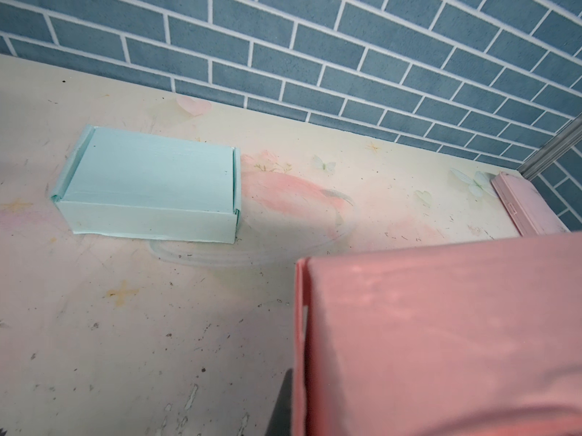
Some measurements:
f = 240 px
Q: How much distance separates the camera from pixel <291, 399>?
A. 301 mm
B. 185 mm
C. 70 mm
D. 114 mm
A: C
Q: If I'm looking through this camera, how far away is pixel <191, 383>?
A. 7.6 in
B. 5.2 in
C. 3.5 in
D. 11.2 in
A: A
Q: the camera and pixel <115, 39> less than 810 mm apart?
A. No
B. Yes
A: B
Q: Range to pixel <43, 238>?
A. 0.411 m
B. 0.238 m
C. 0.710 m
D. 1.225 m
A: B
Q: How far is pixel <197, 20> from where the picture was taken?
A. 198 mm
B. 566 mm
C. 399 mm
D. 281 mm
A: C
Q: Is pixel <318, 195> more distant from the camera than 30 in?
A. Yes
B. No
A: B
